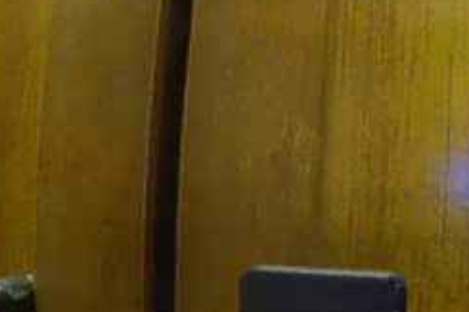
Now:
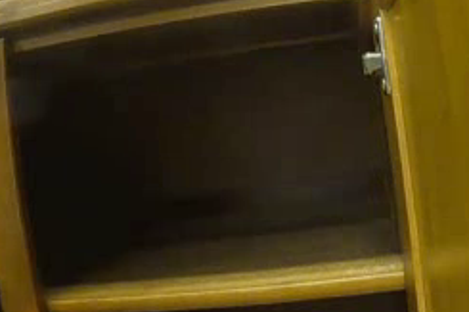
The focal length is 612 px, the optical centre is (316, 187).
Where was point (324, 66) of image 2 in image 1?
out of view
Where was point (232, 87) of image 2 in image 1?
hidden
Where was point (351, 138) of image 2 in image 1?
out of view
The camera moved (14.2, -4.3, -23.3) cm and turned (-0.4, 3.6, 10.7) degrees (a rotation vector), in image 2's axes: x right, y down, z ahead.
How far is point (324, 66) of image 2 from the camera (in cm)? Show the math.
In image 1: out of view, so can't triangulate
Depth: about 62.6 cm
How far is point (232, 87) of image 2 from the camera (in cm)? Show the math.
In image 1: hidden, so can't triangulate
Depth: about 63.8 cm
